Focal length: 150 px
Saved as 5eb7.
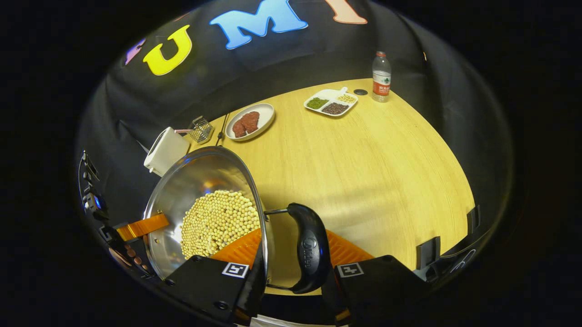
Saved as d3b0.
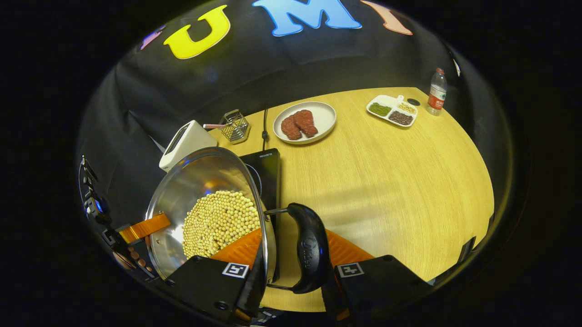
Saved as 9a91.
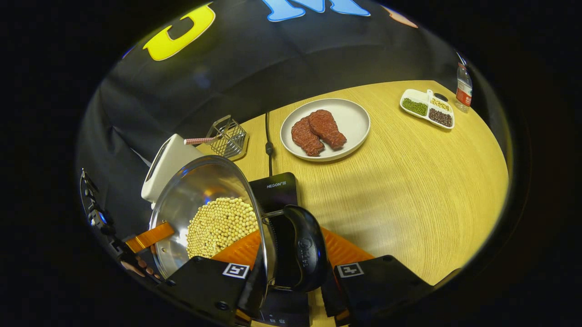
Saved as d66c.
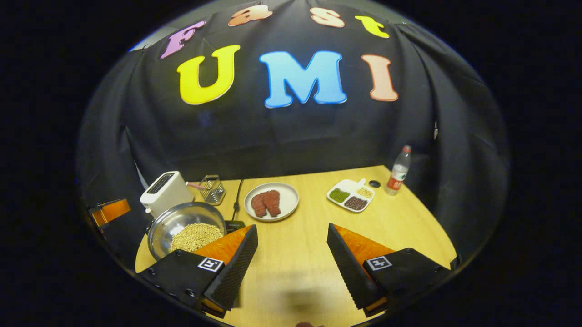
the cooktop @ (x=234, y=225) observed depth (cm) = 36
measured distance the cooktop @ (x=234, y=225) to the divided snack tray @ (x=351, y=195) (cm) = 41
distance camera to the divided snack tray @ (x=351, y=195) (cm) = 49
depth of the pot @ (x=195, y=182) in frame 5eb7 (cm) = 21
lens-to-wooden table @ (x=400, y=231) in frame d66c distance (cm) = 31
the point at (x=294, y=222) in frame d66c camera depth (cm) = 43
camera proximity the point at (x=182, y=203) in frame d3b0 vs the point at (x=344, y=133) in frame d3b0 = point at (x=182, y=203) in frame d3b0
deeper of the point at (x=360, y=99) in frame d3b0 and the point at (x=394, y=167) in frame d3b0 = point at (x=360, y=99) in frame d3b0
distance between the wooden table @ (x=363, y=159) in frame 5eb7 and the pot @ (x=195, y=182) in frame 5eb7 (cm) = 34
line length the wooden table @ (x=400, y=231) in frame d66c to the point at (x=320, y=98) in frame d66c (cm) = 63
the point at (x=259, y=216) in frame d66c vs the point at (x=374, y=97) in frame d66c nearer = point at (x=259, y=216) in frame d66c
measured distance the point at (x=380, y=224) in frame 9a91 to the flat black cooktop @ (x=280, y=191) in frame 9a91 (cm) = 17
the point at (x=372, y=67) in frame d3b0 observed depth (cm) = 40
